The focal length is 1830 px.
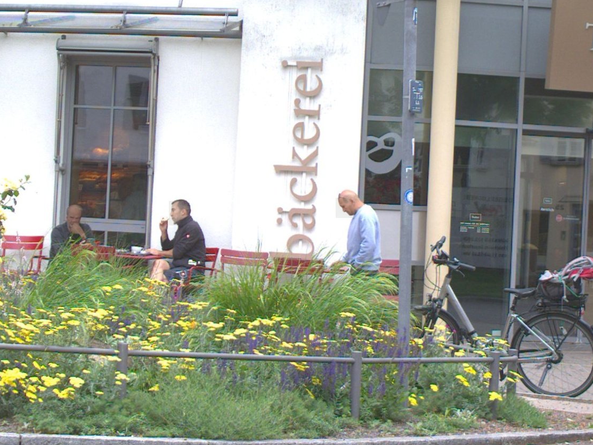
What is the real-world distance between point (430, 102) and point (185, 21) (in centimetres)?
300

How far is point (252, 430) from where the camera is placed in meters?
9.86

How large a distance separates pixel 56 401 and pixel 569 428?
3.51 metres

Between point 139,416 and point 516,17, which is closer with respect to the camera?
point 139,416

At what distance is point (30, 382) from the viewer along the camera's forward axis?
9867 millimetres

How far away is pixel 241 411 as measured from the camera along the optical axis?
990 centimetres

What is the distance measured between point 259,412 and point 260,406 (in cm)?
8

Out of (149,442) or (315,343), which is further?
(315,343)

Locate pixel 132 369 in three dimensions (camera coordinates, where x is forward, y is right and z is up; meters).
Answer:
(10.11, -0.91, -0.81)

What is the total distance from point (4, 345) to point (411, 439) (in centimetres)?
237

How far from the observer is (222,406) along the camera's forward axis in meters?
9.96

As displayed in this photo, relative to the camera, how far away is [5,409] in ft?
32.8

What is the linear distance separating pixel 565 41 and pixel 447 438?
32.2 feet

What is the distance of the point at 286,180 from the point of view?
19.0m

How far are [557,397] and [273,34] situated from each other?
21.3ft

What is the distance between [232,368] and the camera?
10612 millimetres

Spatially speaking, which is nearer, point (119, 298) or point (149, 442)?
point (149, 442)

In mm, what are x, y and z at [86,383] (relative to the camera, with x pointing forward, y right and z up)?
(9707, -1118, -854)

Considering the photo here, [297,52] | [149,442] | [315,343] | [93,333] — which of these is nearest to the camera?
[149,442]

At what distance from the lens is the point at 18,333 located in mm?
10418

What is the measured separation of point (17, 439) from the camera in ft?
30.7

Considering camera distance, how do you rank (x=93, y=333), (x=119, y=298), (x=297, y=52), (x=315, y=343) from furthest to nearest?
1. (x=297, y=52)
2. (x=119, y=298)
3. (x=315, y=343)
4. (x=93, y=333)

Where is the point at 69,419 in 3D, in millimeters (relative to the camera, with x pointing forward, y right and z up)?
(9675, -1205, -1042)
